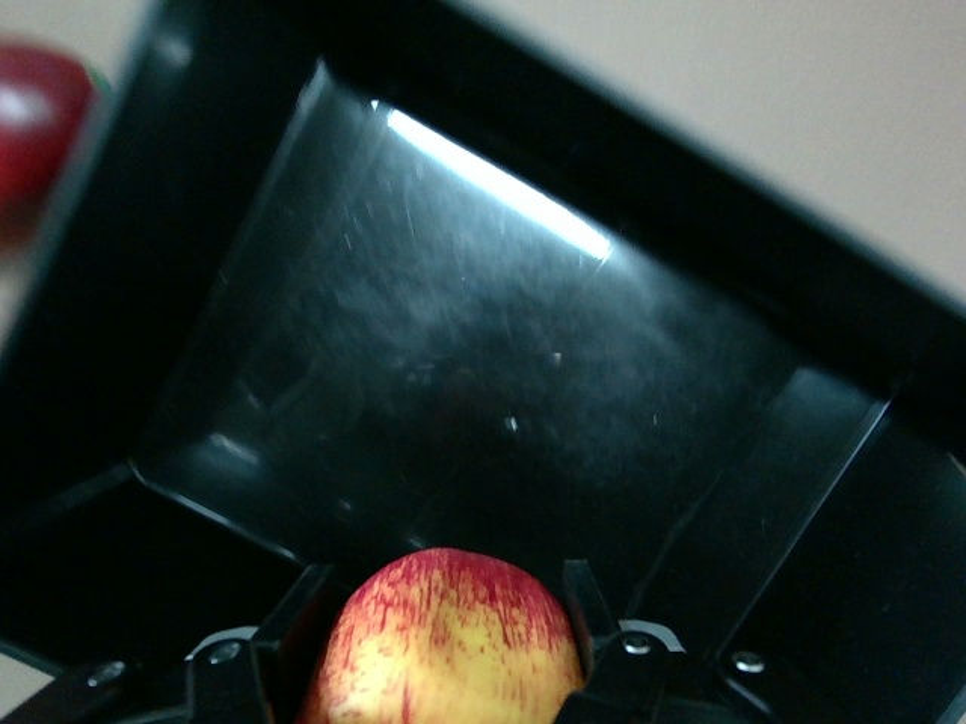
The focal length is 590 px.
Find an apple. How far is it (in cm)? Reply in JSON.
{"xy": [446, 641], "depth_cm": 11.4}
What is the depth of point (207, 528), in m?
0.279
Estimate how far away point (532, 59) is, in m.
0.169
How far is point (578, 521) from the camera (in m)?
0.281
